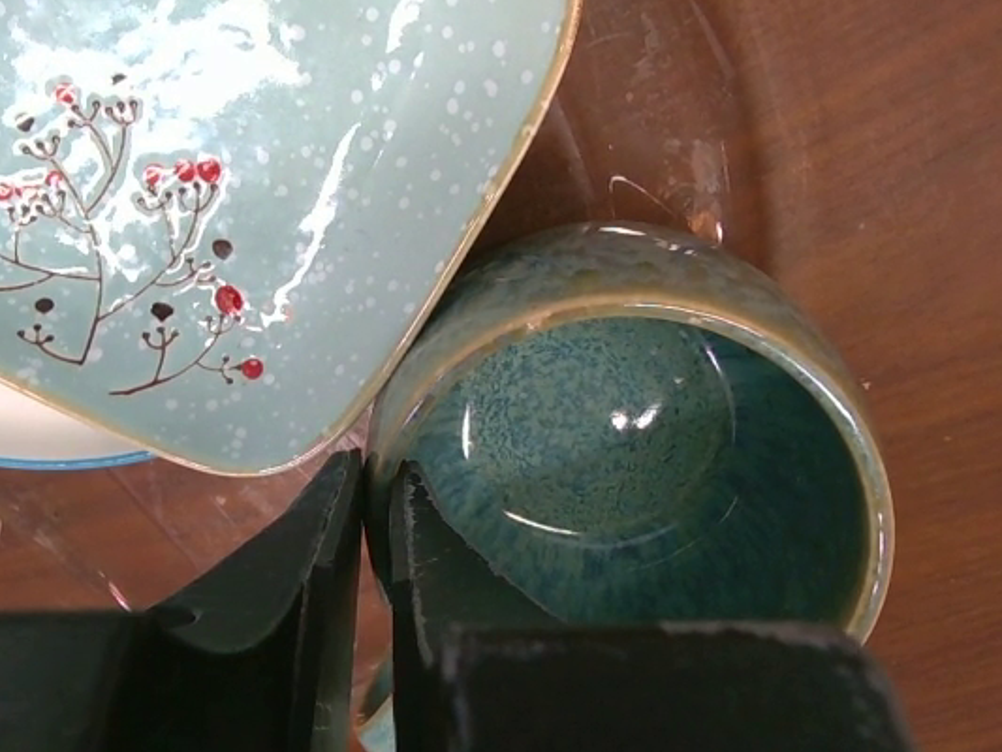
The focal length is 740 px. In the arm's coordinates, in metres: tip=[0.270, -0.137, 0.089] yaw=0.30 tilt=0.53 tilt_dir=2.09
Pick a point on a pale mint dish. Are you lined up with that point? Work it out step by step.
Pale mint dish: at (166, 158)
Spot straight below the gripper: (420, 353)
Gap right in the image ~ -0.047 m
Gap up in the image ~ 0.060 m
Image right, in the arm's axes = (cos(yaw), sin(yaw)) = (cos(0.30), sin(0.30)) = (0.955, 0.296)
Image up, in the arm's axes = (-sin(yaw), cos(yaw)) = (-0.296, 0.955)
Move = gap right * image right + gap up * image up = -0.047 * (0.955, 0.296) + 0.060 * (-0.296, 0.955) = (-0.063, 0.043) m
Target = tip + move = (0.270, -0.137) + (-0.063, 0.043) = (0.207, -0.094) m
Length of the move = sqrt((-0.063)**2 + 0.043**2) = 0.076 m
Lined up (within 0.02 m)? 0.076 >= 0.02, so no
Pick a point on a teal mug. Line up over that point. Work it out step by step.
Teal mug: at (621, 412)
Spot straight below the gripper: (420, 353)
Gap right in the image ~ 0.053 m
Gap up in the image ~ 0.000 m
Image right, in the arm's axes = (cos(yaw), sin(yaw)) = (cos(0.30), sin(0.30)) = (0.955, 0.296)
Image up, in the arm's axes = (-sin(yaw), cos(yaw)) = (-0.296, 0.955)
Move = gap right * image right + gap up * image up = 0.053 * (0.955, 0.296) + 0.000 * (-0.296, 0.955) = (0.051, 0.016) m
Target = tip + move = (0.270, -0.137) + (0.051, 0.016) = (0.321, -0.121) m
Length of the move = sqrt(0.051**2 + 0.016**2) = 0.053 m
Lined up before moving (within 0.02 m)? 0.053 >= 0.02, so no
